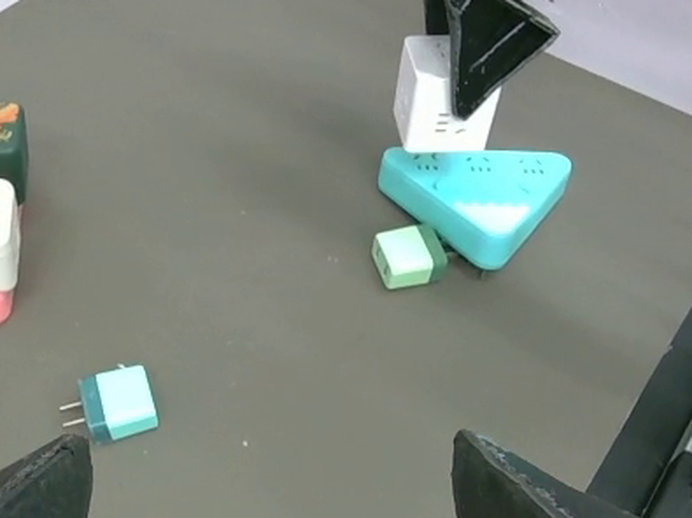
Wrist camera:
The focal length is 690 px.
If the teal plug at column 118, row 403 gets towed away from the middle of the image, which side goes first, right or left?
a. left
b. right
-> a
Would the horizontal pixel coordinate of the centre be smaller than that of the teal plug?
a. yes
b. no
-> b
